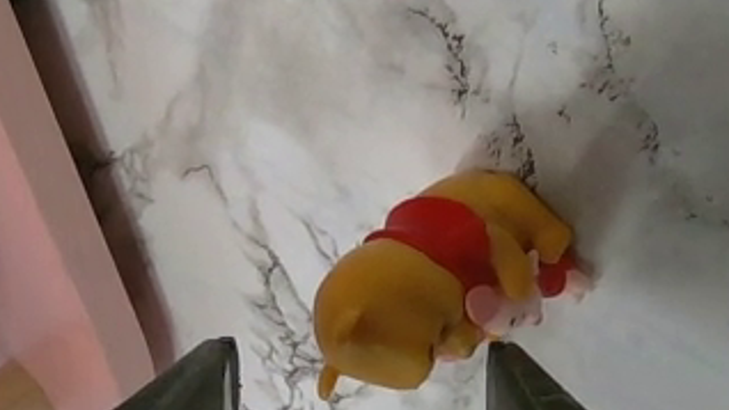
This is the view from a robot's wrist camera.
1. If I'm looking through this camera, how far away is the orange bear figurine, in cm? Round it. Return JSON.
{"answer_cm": 15}
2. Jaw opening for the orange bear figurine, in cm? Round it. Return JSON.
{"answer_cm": 3}
